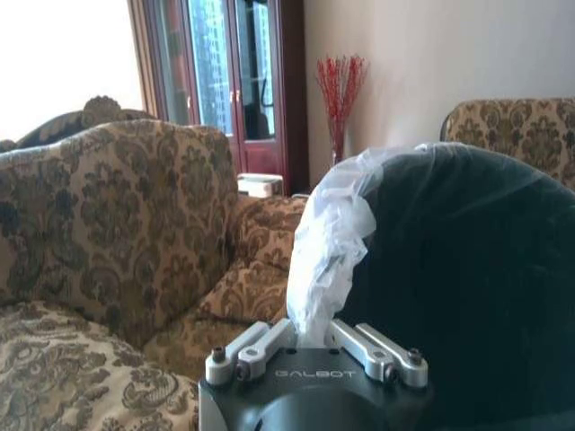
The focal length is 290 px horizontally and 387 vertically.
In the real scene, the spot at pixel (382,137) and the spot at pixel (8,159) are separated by 7.3 ft, point to point.
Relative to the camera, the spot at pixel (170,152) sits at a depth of 3.7 ft.
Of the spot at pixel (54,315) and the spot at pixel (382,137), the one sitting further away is the spot at pixel (382,137).
